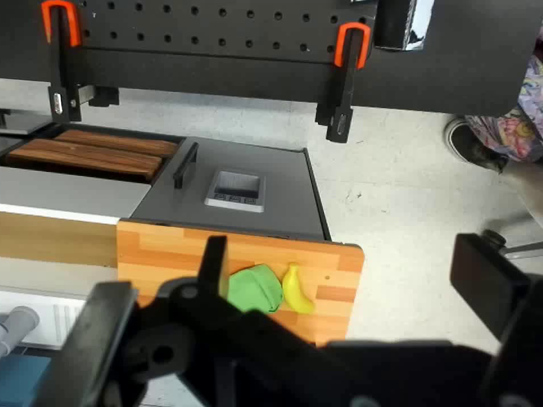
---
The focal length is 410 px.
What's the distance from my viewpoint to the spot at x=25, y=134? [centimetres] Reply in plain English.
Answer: Estimated at 100cm.
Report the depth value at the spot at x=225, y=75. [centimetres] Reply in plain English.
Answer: Looks like 46cm.
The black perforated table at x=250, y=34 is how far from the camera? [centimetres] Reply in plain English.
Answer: 44cm.
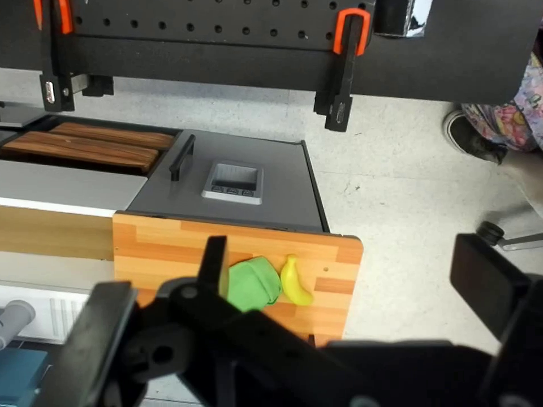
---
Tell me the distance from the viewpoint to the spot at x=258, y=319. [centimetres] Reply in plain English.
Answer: 10cm, roughly.
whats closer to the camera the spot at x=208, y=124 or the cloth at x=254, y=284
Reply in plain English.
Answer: The cloth at x=254, y=284, by the look of it.
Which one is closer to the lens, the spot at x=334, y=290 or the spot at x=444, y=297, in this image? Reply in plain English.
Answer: The spot at x=334, y=290.
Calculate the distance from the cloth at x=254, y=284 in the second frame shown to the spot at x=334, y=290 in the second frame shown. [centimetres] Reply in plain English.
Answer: Best guess: 14cm.
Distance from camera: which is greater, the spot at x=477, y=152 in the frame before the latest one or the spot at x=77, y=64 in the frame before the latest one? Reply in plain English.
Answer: The spot at x=477, y=152 in the frame before the latest one is farther.
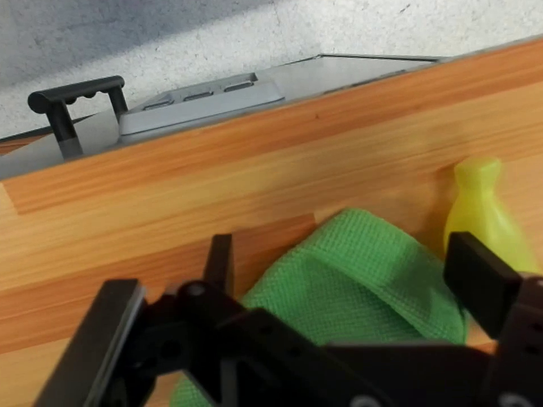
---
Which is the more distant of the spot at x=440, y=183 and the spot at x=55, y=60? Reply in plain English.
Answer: The spot at x=55, y=60 is more distant.
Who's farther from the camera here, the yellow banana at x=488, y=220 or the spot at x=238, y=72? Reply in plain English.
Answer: The spot at x=238, y=72 is deeper.
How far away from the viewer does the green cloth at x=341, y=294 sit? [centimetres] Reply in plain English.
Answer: It's roughly 16cm from the lens.
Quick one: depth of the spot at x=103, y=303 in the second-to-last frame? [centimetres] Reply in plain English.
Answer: Looks like 10cm.
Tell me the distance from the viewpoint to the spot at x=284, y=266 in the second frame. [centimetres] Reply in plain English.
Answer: Estimated at 64cm.
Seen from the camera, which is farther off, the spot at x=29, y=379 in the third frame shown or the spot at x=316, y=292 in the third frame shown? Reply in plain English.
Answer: The spot at x=29, y=379 in the third frame shown is further.
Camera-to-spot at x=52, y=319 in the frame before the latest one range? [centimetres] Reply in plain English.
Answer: Roughly 74cm from the viewpoint.
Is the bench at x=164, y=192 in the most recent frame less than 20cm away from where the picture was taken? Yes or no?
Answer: Yes.
